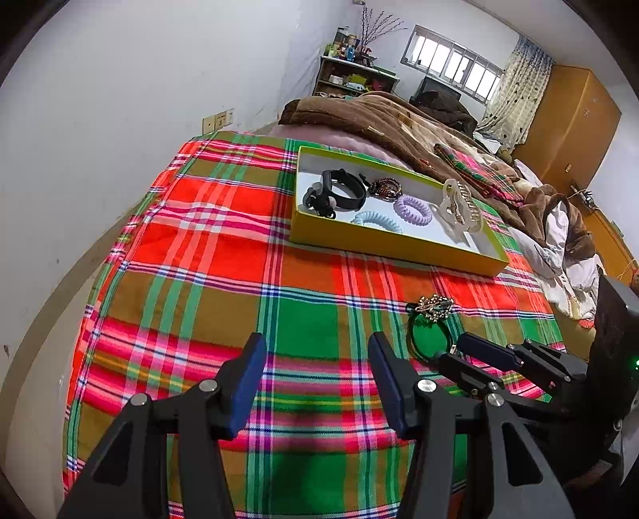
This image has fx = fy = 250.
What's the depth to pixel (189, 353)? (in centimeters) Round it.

Roughly 14 cm

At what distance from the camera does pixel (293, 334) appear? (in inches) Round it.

Roughly 6 in

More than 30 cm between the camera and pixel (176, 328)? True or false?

False

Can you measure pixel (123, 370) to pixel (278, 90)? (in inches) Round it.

Roughly 72 in

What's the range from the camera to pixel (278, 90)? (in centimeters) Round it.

Roughly 135 cm

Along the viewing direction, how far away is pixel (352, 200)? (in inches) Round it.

Roughly 10 in

